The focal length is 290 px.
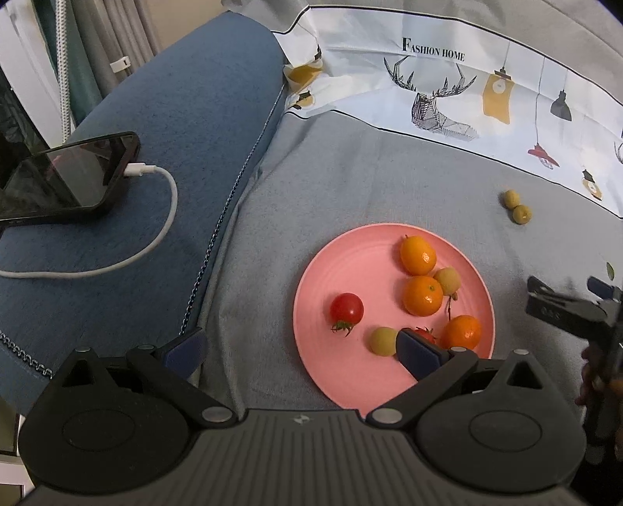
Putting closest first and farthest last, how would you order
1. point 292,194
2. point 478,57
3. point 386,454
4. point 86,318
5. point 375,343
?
point 386,454
point 86,318
point 375,343
point 292,194
point 478,57

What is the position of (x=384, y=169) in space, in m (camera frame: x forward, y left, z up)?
(0.363, -0.107, 0.122)

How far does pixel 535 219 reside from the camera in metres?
0.315

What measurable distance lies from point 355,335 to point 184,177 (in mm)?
204

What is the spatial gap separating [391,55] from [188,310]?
53.8cm

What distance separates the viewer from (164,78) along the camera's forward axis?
0.246 m

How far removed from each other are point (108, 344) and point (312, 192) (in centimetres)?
26.6

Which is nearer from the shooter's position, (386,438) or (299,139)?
(386,438)

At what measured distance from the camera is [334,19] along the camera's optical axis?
377 mm

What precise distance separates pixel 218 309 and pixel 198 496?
0.721ft

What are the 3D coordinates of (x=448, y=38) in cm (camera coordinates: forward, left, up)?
(35.4, -25.9, 39.8)

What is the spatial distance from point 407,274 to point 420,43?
43.9 centimetres

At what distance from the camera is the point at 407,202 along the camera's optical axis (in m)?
0.337

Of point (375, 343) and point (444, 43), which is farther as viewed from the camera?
point (444, 43)

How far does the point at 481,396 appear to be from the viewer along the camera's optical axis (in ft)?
0.197

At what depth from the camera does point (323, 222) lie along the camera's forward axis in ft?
1.047

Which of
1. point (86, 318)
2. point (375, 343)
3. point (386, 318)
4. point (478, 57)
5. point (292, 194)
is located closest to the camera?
point (86, 318)

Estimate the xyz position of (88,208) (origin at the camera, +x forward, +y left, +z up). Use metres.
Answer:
(0.144, 0.136, 0.033)

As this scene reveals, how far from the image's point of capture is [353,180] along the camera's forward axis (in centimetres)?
35.1

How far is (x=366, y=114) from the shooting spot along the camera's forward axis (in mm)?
415

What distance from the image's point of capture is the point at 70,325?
0.133m

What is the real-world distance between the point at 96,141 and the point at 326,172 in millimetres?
265

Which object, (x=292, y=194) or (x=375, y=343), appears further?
(x=292, y=194)
